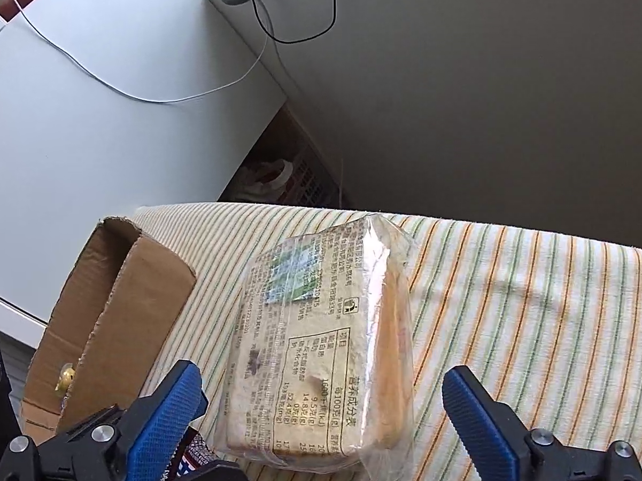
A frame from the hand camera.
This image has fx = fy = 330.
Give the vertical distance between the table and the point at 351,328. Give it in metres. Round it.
0.04
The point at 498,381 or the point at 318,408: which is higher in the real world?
point at 318,408
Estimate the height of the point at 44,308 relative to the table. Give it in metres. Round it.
0.05
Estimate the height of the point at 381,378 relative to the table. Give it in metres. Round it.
0.04
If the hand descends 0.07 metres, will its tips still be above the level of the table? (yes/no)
No.
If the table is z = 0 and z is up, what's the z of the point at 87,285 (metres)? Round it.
0.04
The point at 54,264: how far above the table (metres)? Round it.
0.07
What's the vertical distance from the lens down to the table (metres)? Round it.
0.15
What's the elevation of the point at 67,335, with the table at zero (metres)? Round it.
0.04
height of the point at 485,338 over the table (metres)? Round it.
0.00
